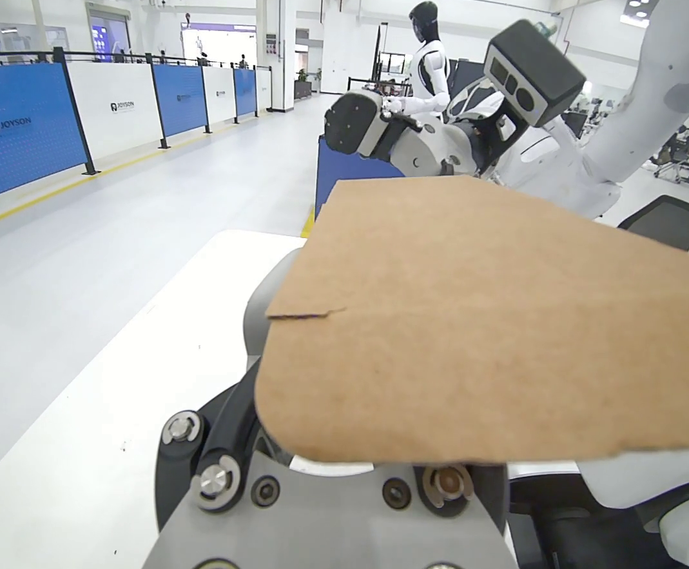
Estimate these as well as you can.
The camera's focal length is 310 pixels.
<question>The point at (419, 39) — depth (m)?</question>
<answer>2.143 meters.</answer>
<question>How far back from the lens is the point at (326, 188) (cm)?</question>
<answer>160.7 centimeters.</answer>
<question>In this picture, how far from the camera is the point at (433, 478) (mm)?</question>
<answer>61 millimeters.</answer>
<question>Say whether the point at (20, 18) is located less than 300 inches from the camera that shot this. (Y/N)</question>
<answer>Y.</answer>
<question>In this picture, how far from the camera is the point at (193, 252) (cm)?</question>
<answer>203.2 centimeters.</answer>
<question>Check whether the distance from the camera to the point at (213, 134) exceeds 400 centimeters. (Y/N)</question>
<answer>Y.</answer>
